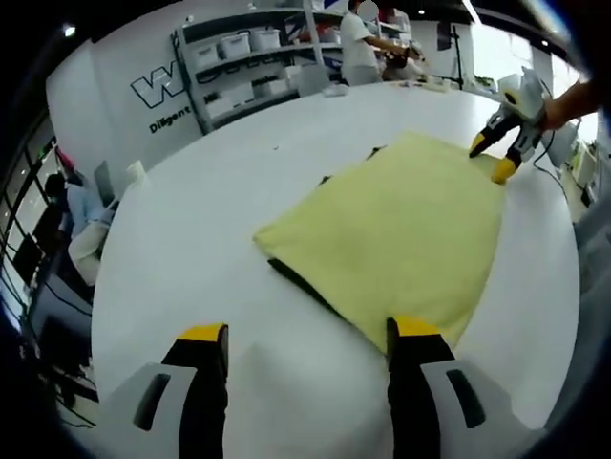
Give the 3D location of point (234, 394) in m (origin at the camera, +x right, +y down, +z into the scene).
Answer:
(-0.055, 0.122, 0.104)

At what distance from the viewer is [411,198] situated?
0.687 ft

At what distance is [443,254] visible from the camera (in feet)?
0.502

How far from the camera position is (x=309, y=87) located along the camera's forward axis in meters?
1.881

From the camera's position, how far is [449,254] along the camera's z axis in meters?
0.152

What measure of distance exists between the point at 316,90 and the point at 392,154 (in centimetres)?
216.3

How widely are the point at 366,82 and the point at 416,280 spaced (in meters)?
1.616

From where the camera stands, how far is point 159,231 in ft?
0.894

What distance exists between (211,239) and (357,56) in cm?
167.7

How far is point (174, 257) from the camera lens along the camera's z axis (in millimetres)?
220

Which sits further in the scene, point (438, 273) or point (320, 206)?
point (320, 206)

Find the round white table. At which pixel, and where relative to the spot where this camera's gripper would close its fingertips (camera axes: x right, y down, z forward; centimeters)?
(191, 239), offset (-15.5, -3.6, 11.4)

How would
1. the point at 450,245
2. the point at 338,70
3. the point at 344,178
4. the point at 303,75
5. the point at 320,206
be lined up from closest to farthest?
the point at 450,245 < the point at 320,206 < the point at 344,178 < the point at 303,75 < the point at 338,70

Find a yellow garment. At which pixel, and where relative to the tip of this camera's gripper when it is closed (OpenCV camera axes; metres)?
(391,225), offset (0.083, -0.054, 0.063)

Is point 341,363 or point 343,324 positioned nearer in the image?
point 341,363

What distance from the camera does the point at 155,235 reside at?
0.879ft

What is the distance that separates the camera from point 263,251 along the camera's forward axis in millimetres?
201

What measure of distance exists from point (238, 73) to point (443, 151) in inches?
106.65

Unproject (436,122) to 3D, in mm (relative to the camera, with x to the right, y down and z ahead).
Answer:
(339, -281, 406)
